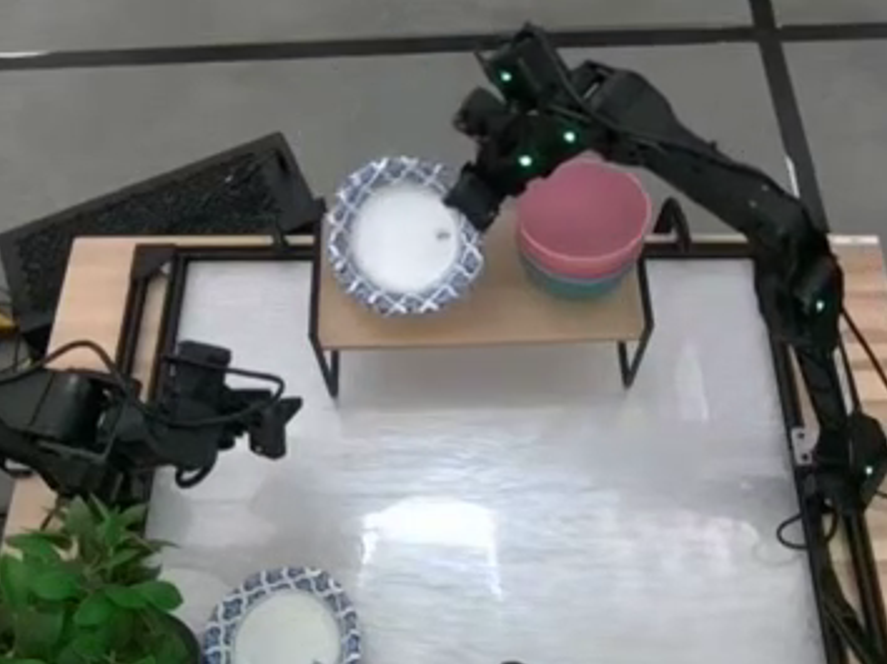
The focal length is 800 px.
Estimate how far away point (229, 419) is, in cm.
81.6
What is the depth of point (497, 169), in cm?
85.9
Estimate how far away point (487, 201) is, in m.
0.832
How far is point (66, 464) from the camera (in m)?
0.892
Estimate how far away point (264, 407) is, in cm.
78.1
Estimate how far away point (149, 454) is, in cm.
70.4
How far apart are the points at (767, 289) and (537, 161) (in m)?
0.265
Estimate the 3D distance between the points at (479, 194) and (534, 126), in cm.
8.9
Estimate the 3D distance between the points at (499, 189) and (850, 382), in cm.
43.2
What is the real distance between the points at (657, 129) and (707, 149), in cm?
5.0
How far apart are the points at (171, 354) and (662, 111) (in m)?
0.536
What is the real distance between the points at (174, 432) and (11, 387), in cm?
15.7
